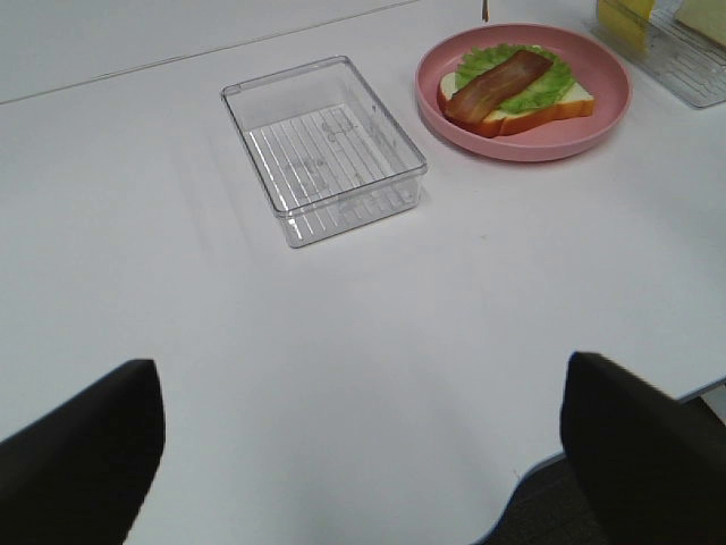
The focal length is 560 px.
- From this vantage point, how far off is the spot at pixel <722, 362>?
- around 38.6 cm
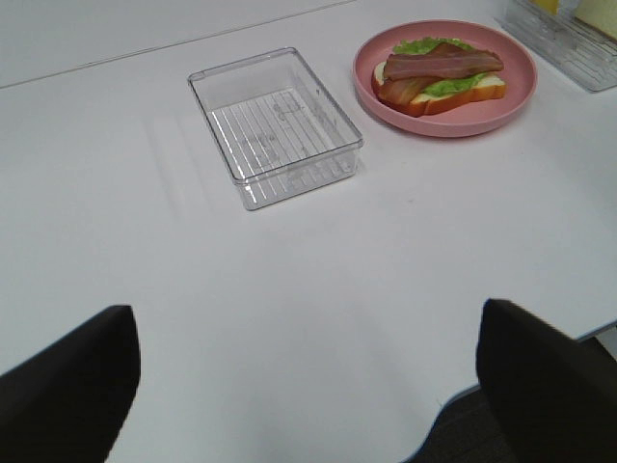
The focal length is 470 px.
- From this vantage point, how far off is the spot at pixel <182, 286>?
- around 41.9 cm
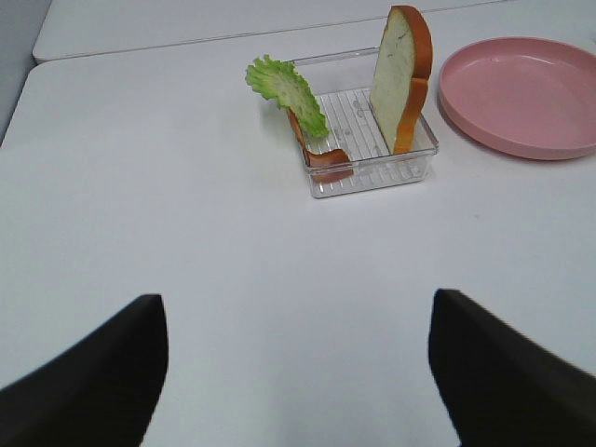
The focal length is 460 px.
- From this vantage point, how far off is the spot at pixel <305, 198>?
- around 47.7 cm
